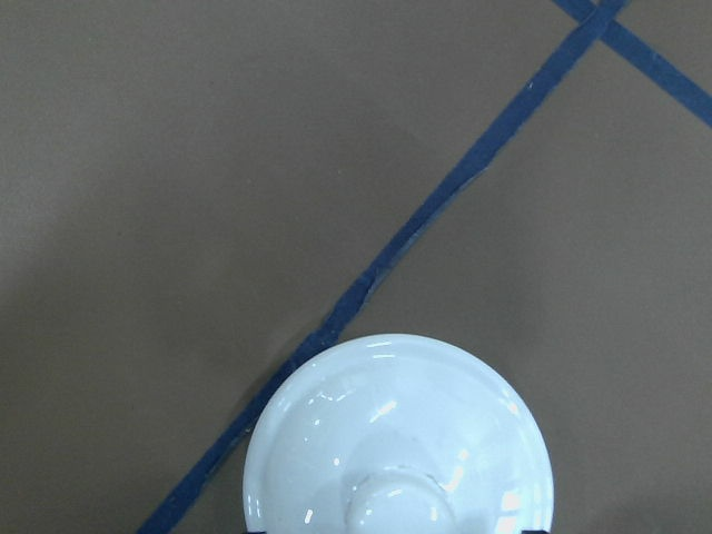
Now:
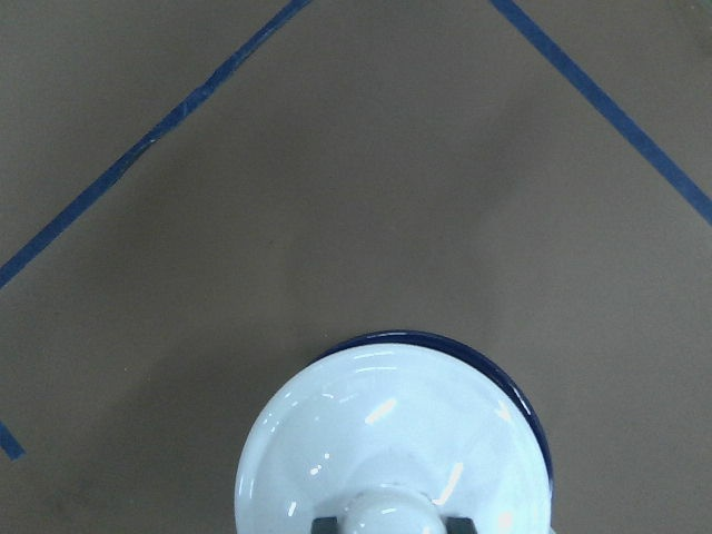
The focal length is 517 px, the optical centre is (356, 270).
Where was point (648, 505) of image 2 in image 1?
out of view
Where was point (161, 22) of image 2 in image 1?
[238, 241]
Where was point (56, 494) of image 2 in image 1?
out of view
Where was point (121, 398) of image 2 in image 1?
out of view
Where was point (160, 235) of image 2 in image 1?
out of view
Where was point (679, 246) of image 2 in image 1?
out of view
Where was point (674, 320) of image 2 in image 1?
out of view
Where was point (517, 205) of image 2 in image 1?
out of view
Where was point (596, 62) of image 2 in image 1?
out of view
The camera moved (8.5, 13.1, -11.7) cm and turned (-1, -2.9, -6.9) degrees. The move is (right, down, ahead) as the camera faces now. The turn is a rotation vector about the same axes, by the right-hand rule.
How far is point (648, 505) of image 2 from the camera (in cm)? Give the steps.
Match in image 1: out of view, so can't triangulate
Depth ≈ 27.7 cm
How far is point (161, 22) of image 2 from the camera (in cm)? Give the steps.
Match in image 1: (238, 241)
Lens distortion: small
Without the rotation = (238, 241) rotated by (1, 2.9, 6.9) degrees = (270, 220)
Shift in y = 220 - 22 = 198 px
Pixels from centre = 220 - 270 = -50 px
Depth = (focal length * move down - pixels from centre * move ahead) / shift = (517 * 13.1 - (-50) * (-11.7)) / 198 = (6772.7 - 585) / 198 = 6187.7 / 198 = 31.3 cm
